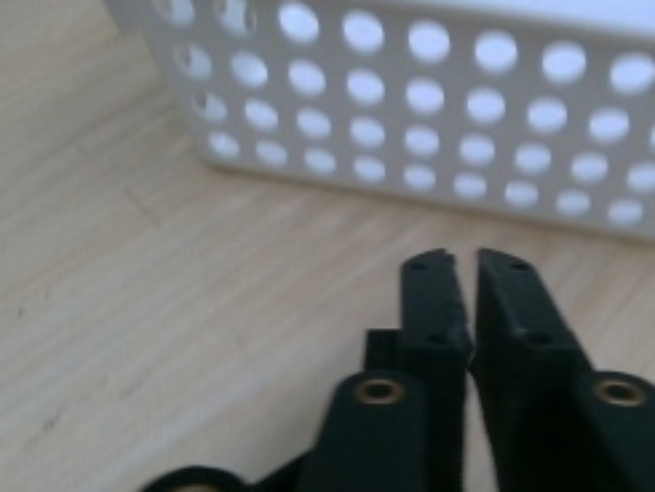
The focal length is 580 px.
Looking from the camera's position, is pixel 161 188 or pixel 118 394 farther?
pixel 161 188

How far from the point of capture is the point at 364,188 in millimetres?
175

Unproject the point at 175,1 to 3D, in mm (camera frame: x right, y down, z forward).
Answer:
(-35, -58, 144)

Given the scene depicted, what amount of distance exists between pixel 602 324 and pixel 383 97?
84mm

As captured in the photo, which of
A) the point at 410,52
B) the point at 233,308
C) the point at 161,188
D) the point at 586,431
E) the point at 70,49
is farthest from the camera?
the point at 70,49

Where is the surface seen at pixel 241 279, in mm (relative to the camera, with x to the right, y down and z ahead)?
(-23, 9, 164)

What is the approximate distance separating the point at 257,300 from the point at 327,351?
0.024 metres

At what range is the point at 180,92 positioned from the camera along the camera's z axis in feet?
0.545

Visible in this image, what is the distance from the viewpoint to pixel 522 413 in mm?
74

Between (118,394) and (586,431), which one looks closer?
(586,431)

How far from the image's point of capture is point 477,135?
0.147 meters

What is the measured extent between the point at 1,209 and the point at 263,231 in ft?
0.254

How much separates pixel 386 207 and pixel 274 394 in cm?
6.4

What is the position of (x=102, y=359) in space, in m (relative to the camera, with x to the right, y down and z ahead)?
(-0.056, 0.029, 0.154)

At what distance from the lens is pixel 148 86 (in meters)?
0.211

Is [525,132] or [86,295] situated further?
[86,295]

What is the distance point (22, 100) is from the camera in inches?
8.30

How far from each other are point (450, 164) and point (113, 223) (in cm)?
9.9

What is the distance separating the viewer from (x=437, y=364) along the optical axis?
0.242 feet

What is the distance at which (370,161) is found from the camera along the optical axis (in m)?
0.166

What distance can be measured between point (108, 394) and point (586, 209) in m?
0.135

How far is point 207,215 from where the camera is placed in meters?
0.177

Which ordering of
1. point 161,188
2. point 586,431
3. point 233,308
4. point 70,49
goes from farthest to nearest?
point 70,49
point 161,188
point 233,308
point 586,431
